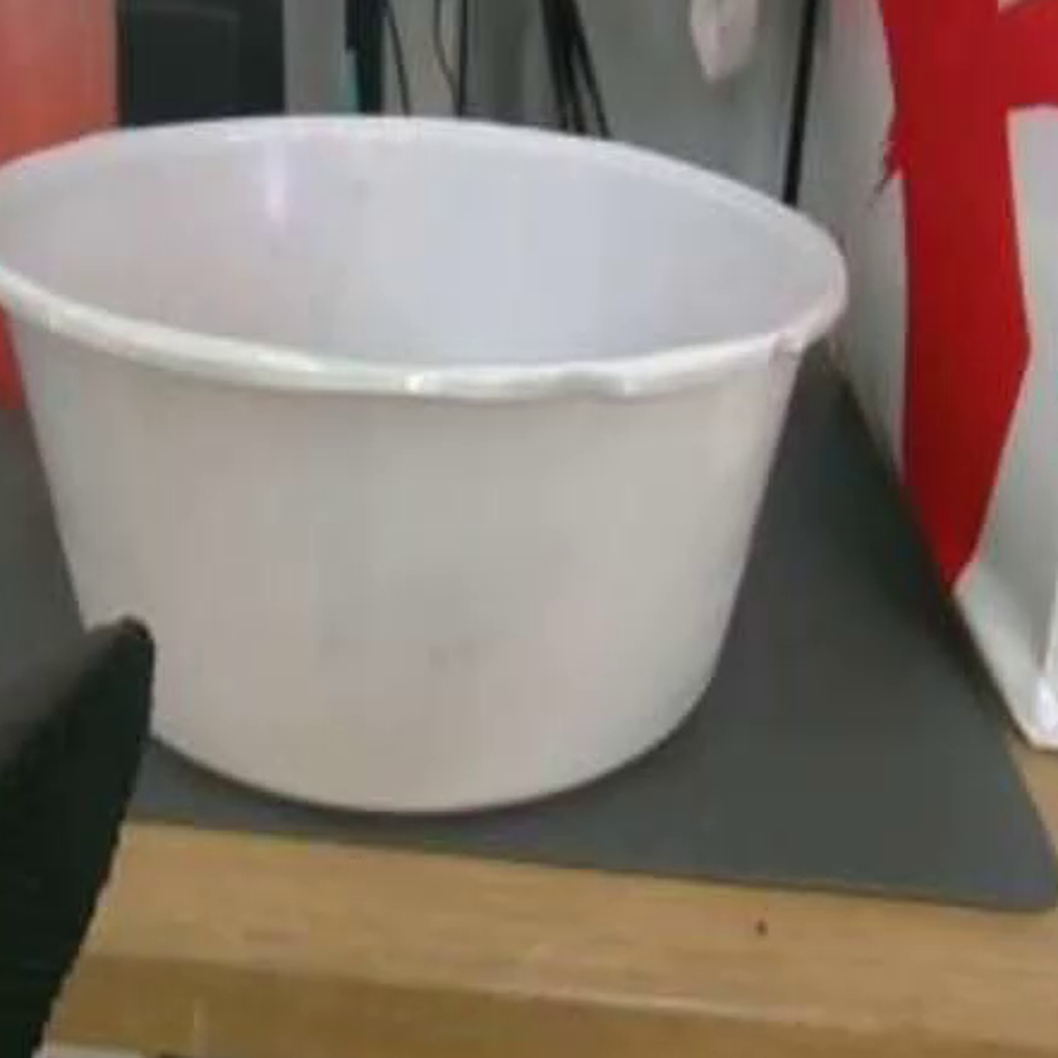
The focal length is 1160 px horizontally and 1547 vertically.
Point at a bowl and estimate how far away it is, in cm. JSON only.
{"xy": [408, 403], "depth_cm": 21.7}
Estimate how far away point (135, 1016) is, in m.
0.237
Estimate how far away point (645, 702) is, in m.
0.279
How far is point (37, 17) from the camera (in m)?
0.402
